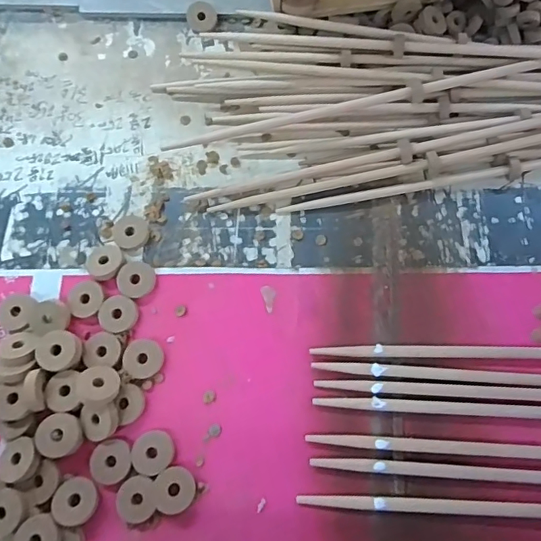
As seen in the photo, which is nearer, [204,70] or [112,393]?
[112,393]

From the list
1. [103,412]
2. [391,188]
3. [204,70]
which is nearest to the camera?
[103,412]

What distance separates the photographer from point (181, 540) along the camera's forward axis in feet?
1.47

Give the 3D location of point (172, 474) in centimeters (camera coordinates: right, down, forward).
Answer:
(-8.1, 17.3, 45.5)

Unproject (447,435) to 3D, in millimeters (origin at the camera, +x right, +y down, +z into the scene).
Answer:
(162, 148, 447)

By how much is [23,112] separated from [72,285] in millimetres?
215

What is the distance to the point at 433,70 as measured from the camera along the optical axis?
1.594 ft

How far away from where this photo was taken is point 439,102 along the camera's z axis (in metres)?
0.49

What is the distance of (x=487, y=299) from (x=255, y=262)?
0.23 meters

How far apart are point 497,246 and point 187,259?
0.32m

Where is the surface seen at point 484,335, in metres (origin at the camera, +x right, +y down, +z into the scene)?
(0.205, 0.062, 0.457)

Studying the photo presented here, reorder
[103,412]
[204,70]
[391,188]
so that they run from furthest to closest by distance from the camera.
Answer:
1. [204,70]
2. [391,188]
3. [103,412]

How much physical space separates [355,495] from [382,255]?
217mm

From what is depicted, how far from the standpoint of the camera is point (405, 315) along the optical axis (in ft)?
1.55

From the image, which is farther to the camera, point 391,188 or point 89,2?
point 89,2

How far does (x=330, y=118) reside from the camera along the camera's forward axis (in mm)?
520

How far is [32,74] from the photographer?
56.9cm

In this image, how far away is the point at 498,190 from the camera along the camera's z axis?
495 mm

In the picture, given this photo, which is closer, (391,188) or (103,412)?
(103,412)

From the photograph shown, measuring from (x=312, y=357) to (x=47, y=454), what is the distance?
0.784ft

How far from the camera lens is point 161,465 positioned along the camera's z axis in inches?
18.02

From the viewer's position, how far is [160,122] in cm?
54.6

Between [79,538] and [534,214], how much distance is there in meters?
0.52
